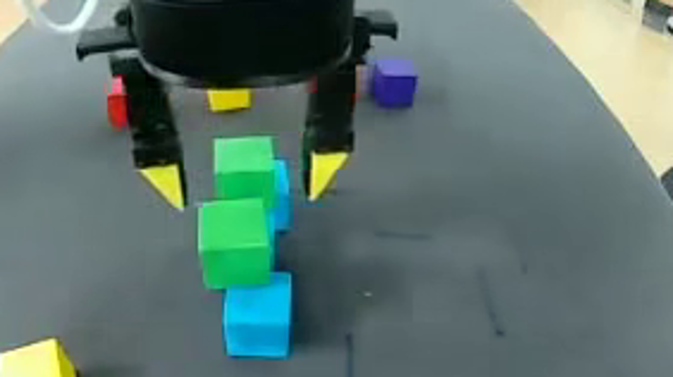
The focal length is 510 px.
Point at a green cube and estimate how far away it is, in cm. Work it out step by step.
Pixel: (232, 225)
Edges: (232, 202), (238, 285)
Apparent size = √((238 - 232)² + (285 - 202)²) = 83 px
Actual size ≈ 3.7 cm
Depth = focal length × actual size / apparent size = 510 × 3.7 / 83 = 22.7 cm
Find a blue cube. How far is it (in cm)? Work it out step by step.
Pixel: (258, 313)
Edges: (225, 314), (289, 314)
Apparent size = 289 - 225 = 64 px
Actual size ≈ 2.9 cm
Depth = focal length × actual size / apparent size = 510 × 2.9 / 64 = 23.1 cm
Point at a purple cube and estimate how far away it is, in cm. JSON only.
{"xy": [397, 79], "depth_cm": 37.3}
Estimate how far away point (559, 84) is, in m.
0.437
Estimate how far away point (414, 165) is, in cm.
34.1
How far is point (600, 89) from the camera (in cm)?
209.1
